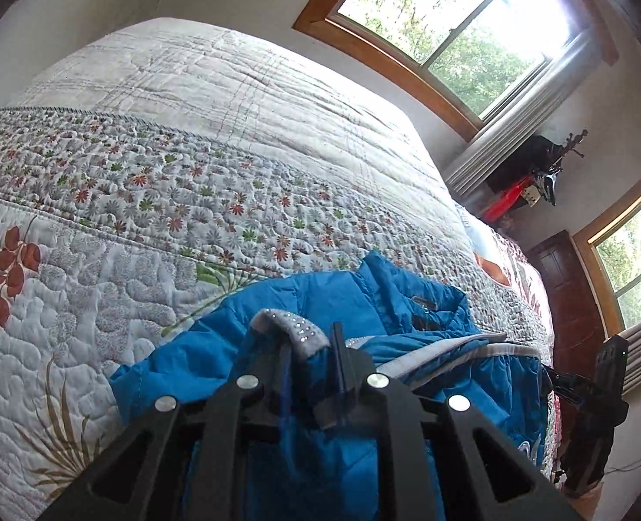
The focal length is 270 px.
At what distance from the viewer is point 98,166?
183 mm

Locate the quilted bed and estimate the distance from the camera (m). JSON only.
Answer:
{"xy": [180, 164], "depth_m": 0.237}

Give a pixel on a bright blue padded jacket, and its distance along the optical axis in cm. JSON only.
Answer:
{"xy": [353, 295], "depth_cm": 22.7}

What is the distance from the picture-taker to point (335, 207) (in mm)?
322

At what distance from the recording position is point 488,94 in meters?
1.430

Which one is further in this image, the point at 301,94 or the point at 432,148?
the point at 432,148

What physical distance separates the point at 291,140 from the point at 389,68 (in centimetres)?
146.0

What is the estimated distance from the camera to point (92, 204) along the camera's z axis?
16.7 centimetres

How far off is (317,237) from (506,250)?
2.044 meters

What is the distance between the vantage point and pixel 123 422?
0.373 feet

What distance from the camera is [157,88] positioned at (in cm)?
28.4

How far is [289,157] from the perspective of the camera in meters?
0.337

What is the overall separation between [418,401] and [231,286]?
0.571 ft

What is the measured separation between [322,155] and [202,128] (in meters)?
0.179

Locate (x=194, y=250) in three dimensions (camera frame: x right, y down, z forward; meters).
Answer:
(-0.104, -0.009, 0.205)

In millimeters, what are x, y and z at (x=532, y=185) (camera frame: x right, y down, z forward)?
(1785, -639, 1661)

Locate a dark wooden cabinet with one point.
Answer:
(571, 295)

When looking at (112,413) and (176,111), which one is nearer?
(112,413)

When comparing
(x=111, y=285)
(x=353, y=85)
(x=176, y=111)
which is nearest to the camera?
(x=111, y=285)

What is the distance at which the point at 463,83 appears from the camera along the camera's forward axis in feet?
4.559
